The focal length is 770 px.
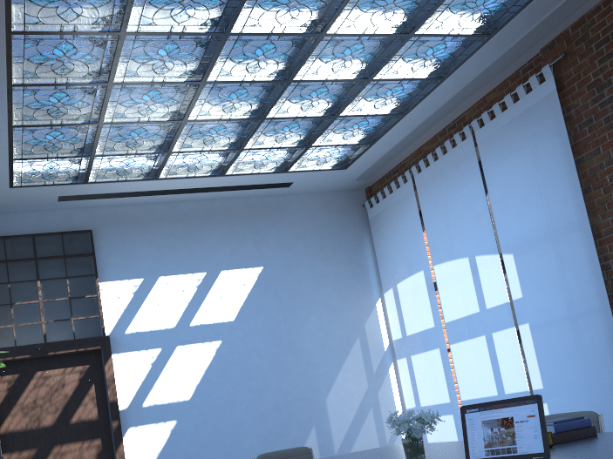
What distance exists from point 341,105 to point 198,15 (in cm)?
235

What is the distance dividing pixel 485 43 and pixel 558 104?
816 millimetres

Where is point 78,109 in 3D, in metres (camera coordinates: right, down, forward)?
(-1.93, -1.02, 6.55)

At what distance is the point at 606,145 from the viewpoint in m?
6.47

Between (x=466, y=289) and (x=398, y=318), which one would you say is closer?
(x=466, y=289)

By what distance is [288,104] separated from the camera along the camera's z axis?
7277 mm

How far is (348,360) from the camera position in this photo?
964cm

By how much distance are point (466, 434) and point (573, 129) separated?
412 cm

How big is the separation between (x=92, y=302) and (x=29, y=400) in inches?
50.7

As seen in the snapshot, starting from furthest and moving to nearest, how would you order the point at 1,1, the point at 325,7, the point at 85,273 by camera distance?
1. the point at 85,273
2. the point at 325,7
3. the point at 1,1

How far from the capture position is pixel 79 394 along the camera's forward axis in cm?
844

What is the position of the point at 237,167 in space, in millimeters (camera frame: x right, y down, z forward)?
(-776, -692, 8719)

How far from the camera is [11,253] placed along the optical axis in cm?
853

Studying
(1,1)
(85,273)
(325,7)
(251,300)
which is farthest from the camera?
(251,300)

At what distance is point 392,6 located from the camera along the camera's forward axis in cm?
592

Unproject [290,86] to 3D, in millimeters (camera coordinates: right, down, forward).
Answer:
(-143, -1253, 6921)

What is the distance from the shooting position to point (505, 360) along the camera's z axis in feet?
25.3

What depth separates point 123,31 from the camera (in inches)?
216

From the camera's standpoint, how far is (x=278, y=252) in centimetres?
974

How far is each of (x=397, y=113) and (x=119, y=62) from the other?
315 centimetres

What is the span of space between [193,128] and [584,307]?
3.87 meters

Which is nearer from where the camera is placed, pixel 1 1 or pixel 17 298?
pixel 1 1

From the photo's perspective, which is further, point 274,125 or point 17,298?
point 17,298
